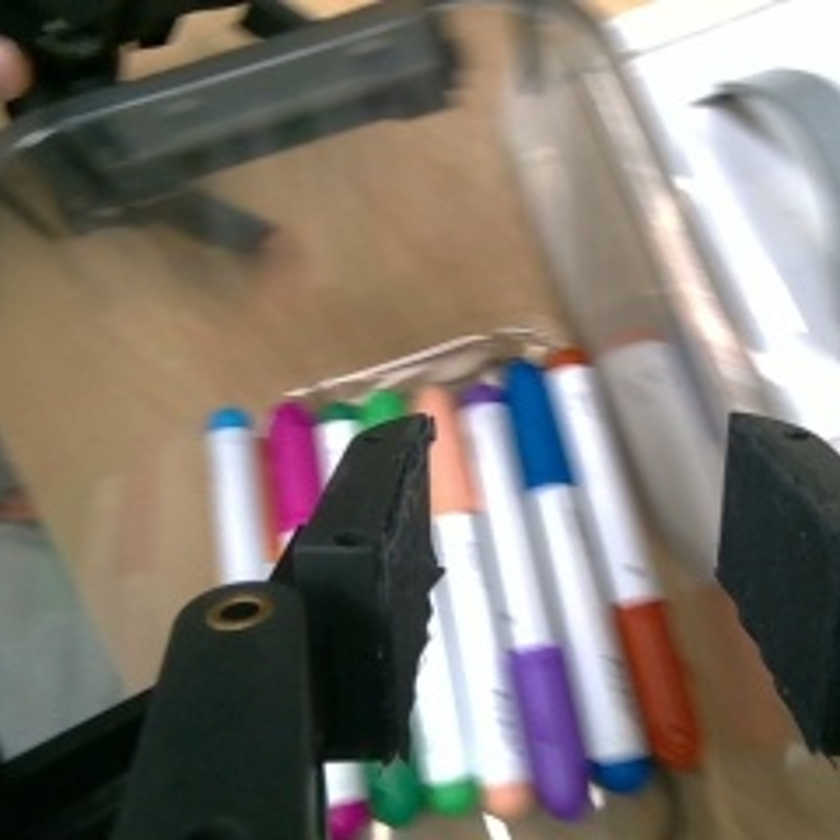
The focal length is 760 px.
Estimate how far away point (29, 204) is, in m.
0.186
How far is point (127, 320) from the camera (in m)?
0.311
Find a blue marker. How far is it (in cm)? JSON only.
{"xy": [600, 673], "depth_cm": 21.8}
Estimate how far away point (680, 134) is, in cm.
29.3
